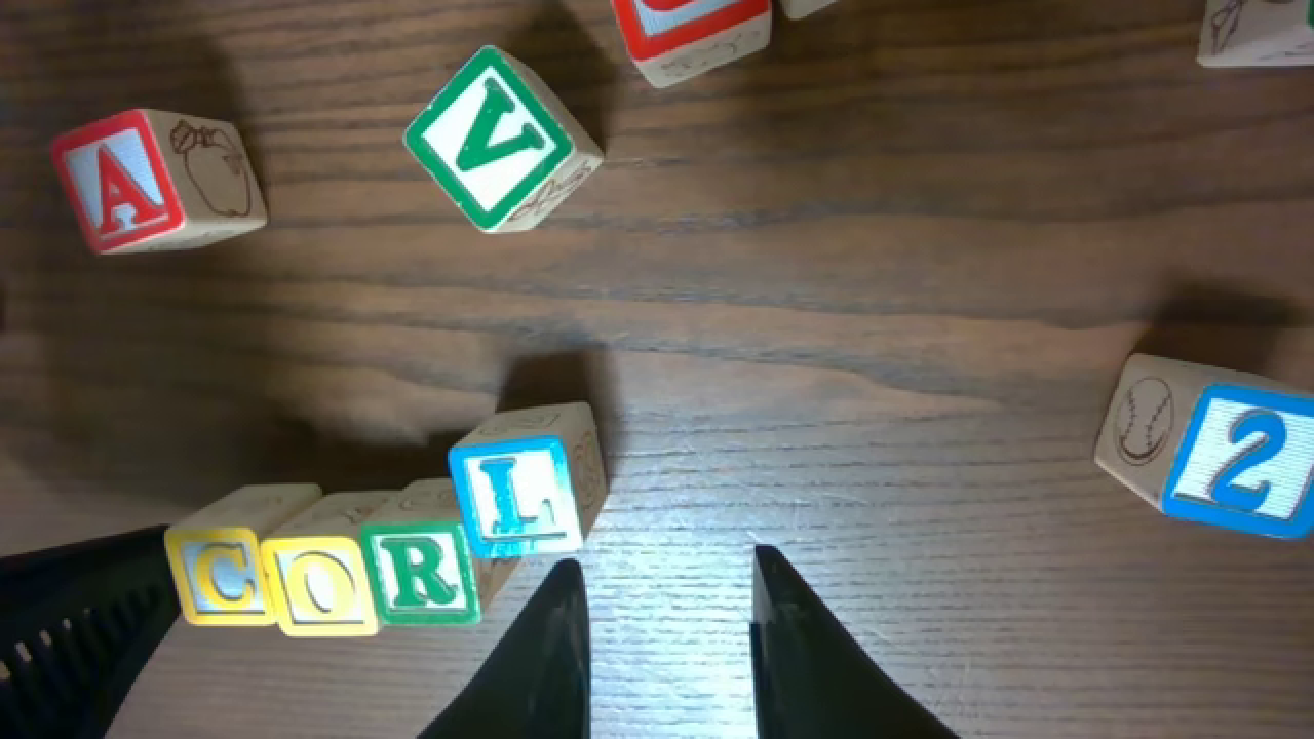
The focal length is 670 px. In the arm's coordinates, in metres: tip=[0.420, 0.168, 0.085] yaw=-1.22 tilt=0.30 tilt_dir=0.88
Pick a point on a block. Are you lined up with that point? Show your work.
Block: at (124, 183)
Spot straight below the gripper: (703, 437)
Gap right in the image ≈ -0.140 m
Gap up in the image ≈ 0.066 m
Image right, in the arm's axes = (cos(yaw), sin(yaw)) = (cos(-1.22), sin(-1.22)) = (0.344, -0.939)
Image up, in the arm's axes = (-sin(yaw), cos(yaw)) = (0.939, 0.344)
Move = gap right * image right + gap up * image up = -0.140 * (0.344, -0.939) + 0.066 * (0.939, 0.344) = (0.014, 0.154) m
Target = tip + move = (0.420, 0.168) + (0.014, 0.154) = (0.434, 0.322) m
Distance to move = sqrt(0.014^2 + 0.154^2) = 0.155 m
Lined up (within 0.02 m)? 0.155 >= 0.02, so no
